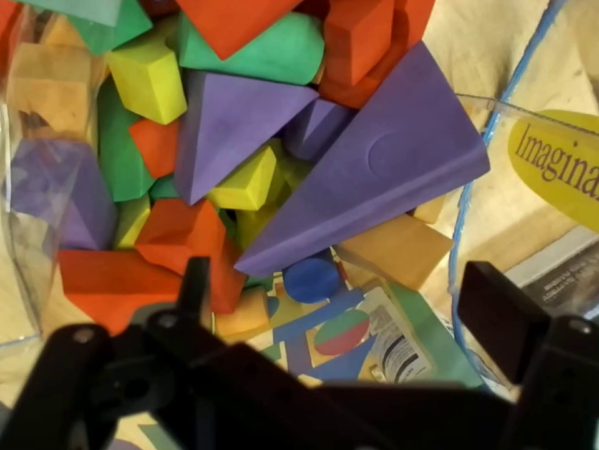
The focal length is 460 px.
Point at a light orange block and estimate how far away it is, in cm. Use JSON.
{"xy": [401, 249], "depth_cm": 26.8}
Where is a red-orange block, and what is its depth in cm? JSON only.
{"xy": [357, 30], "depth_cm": 23.0}
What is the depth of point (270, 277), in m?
0.342
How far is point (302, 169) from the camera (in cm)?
29.8
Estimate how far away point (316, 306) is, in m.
0.318
